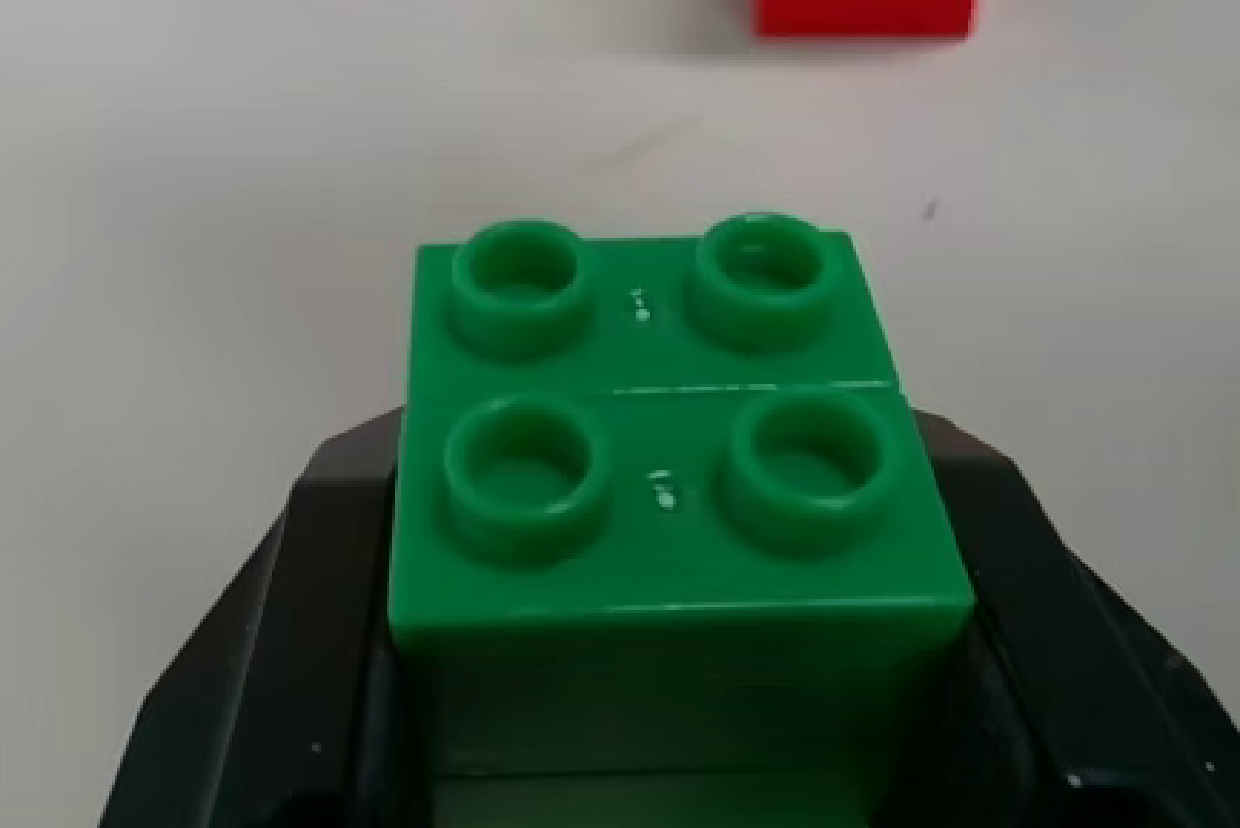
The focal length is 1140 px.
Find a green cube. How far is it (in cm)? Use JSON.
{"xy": [677, 560], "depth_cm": 6.5}
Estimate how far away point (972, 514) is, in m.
0.07
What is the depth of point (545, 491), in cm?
6.8
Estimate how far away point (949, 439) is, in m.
0.08
